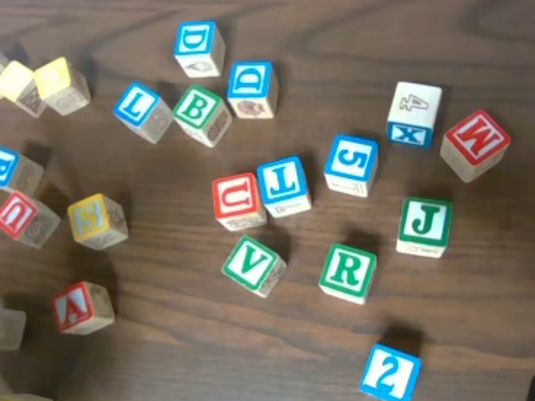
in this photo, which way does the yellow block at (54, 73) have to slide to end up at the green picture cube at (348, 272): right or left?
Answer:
right
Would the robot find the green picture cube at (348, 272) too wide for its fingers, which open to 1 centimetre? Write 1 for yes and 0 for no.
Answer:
1
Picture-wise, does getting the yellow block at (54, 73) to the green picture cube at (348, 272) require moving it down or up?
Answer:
down
